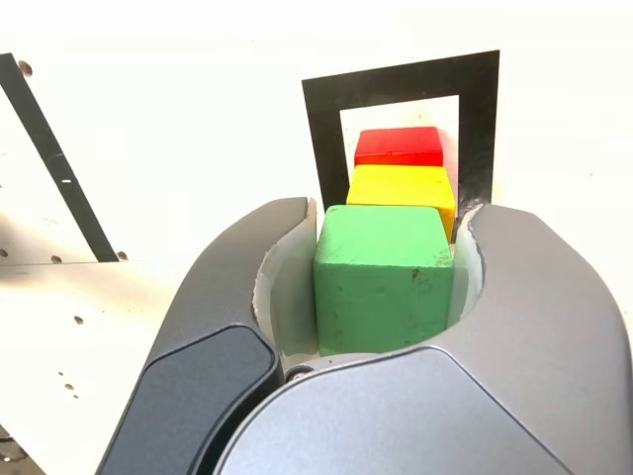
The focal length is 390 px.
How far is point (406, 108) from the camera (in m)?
0.202
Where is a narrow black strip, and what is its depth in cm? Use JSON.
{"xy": [49, 157], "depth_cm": 26.2}
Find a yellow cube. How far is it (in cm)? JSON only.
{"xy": [402, 186], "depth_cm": 15.8}
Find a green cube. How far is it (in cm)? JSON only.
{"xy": [383, 282], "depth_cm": 10.7}
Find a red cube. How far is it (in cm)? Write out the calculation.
Position in the image: (400, 147)
Opposite edges: (356, 146), (442, 146)
Size in pixels = 442 - 356 = 86 px
Physical size ≈ 4.1 cm
Depth = focal length · physical size / size in pixels = 390 · 4.1 / 86 = 18.6 cm
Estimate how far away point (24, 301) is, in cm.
35.2
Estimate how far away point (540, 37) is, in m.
0.175
